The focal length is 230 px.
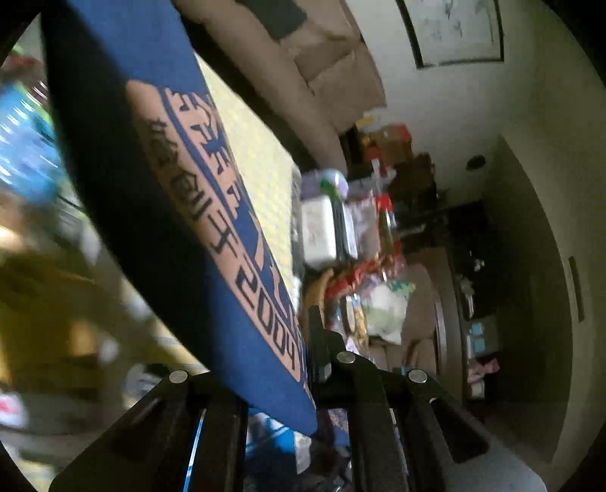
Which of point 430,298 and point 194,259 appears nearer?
point 194,259

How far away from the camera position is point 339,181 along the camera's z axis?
660 mm

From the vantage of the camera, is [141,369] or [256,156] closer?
[141,369]

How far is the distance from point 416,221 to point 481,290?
4.953ft

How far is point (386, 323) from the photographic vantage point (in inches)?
54.73

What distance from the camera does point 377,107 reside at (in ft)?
4.793

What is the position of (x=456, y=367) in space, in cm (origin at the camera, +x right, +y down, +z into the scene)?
(129.5, 96.1, 140.6)

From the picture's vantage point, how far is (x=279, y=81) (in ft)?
2.775

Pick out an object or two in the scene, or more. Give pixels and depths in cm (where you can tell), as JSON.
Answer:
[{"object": "white box", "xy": [320, 231], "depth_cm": 55.6}, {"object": "blue cloth banner", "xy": [181, 212]}]

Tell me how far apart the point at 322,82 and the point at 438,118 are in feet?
4.493

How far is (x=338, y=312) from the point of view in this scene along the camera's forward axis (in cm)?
49.1

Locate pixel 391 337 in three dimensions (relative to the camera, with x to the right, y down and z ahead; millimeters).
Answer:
(686, 645, 1543)

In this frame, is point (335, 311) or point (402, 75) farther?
point (402, 75)

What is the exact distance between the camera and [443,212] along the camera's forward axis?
2837mm

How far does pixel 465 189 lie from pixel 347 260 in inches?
136.59

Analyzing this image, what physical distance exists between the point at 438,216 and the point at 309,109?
102.28 inches

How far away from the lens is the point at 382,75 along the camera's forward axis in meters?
1.383

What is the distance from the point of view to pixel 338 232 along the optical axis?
556 millimetres
